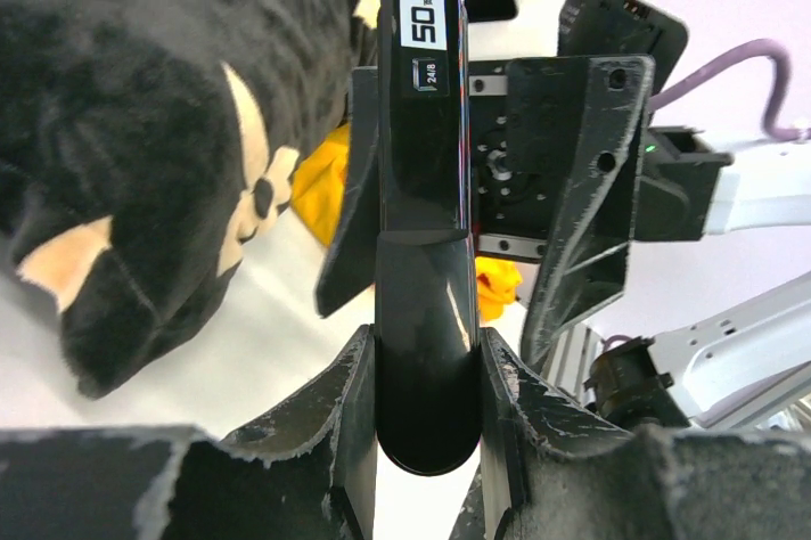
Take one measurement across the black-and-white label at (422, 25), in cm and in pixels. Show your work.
True size ~ 1.3 cm
Opposite edges: (401, 25), (445, 25)
Size in the image = 445 - 401 = 44 px
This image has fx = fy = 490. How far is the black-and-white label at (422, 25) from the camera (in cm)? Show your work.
Distance = focal length * true size / size in the image = 490 * 1.3 / 44 = 14.5 cm
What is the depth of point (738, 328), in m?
0.41
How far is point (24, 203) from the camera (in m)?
0.27
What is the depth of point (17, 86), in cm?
25.1
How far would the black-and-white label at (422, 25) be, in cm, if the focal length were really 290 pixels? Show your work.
Distance = focal length * true size / size in the image = 290 * 1.3 / 44 = 8.6 cm
